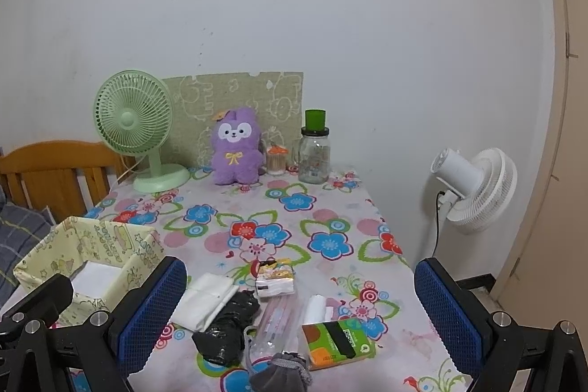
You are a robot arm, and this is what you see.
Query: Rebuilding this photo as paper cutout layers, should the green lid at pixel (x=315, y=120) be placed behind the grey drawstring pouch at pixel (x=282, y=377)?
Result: yes
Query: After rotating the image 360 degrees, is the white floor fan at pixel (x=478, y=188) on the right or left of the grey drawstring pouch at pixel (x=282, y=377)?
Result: right
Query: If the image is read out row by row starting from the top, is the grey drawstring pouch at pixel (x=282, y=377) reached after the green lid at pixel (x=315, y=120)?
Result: yes
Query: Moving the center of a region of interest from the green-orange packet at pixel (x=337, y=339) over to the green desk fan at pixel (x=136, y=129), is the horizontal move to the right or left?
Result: left
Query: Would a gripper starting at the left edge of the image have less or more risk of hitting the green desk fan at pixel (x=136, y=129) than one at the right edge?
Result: more
